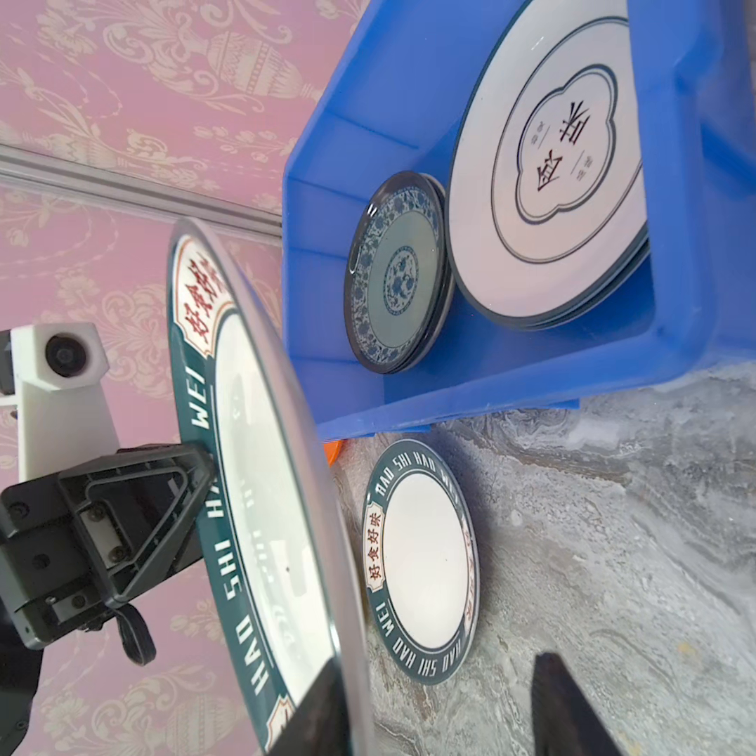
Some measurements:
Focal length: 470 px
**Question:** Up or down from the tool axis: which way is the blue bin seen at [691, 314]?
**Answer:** up

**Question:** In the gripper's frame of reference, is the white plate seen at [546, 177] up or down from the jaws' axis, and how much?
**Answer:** up: 7.7 cm

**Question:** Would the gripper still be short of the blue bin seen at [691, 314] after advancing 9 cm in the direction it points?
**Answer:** nope

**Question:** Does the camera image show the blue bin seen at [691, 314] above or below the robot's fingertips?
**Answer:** above

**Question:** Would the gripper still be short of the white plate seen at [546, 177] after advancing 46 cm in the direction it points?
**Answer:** nope

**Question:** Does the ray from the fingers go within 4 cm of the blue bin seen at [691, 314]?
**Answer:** nope

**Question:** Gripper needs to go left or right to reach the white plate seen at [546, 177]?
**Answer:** right

